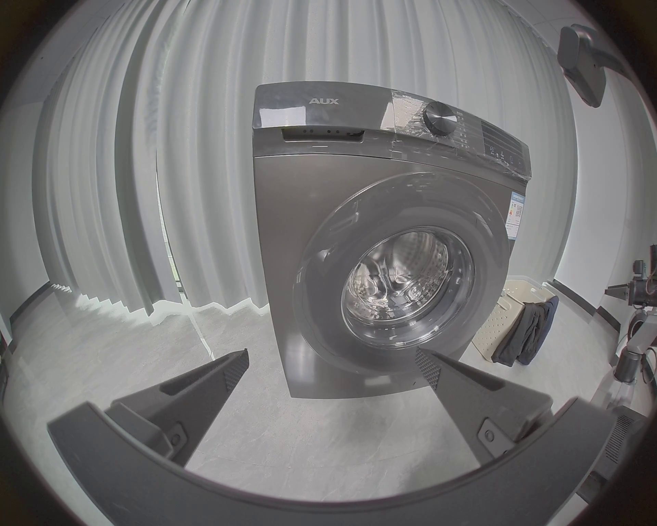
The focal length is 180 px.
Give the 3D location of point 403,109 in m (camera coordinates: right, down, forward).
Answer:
(0.115, -0.236, 0.208)

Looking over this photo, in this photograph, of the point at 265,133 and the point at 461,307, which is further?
the point at 461,307

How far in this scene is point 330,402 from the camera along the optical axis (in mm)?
527

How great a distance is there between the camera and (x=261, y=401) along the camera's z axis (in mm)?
513

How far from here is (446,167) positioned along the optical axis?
246 millimetres

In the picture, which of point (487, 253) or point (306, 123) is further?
point (487, 253)

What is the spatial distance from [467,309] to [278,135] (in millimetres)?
515

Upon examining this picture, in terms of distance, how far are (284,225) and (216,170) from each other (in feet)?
2.247

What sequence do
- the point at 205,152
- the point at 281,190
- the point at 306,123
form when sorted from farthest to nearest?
the point at 205,152 > the point at 281,190 > the point at 306,123

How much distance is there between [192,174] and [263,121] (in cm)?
70.2

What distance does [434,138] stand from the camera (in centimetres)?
22.1

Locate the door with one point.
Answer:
[404, 287]

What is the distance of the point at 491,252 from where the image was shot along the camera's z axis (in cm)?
28.4

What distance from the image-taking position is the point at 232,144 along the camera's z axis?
618 mm

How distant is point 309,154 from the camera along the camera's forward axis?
0.240 meters

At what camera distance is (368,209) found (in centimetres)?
25.3

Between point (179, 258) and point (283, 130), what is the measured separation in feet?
3.086

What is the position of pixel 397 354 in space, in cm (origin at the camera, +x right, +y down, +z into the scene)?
(17.9, 23.8, 41.2)
